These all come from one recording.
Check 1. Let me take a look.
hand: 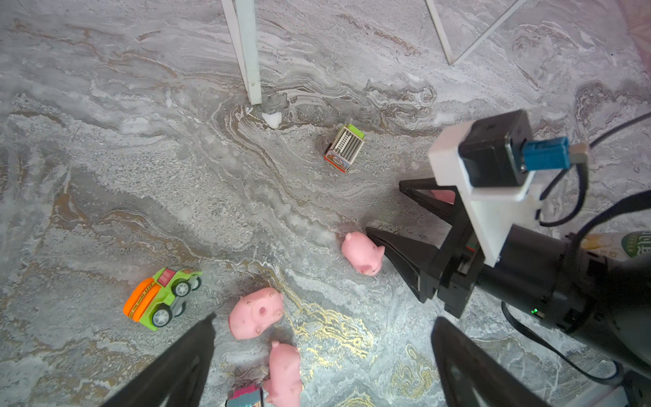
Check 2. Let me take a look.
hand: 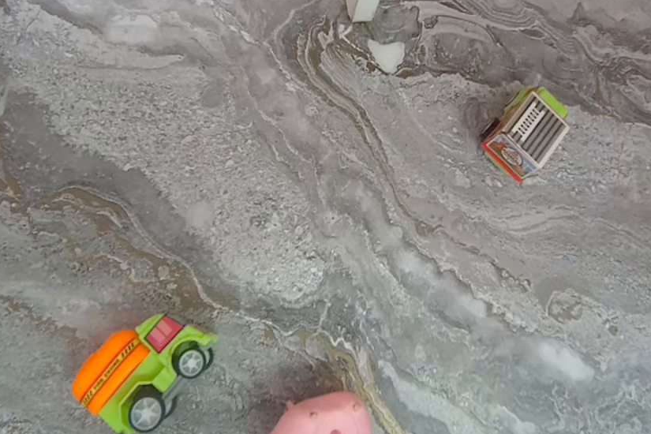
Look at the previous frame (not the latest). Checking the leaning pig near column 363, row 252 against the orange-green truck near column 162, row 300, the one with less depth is the orange-green truck.
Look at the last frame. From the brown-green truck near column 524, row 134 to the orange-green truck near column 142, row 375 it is 8 inches.
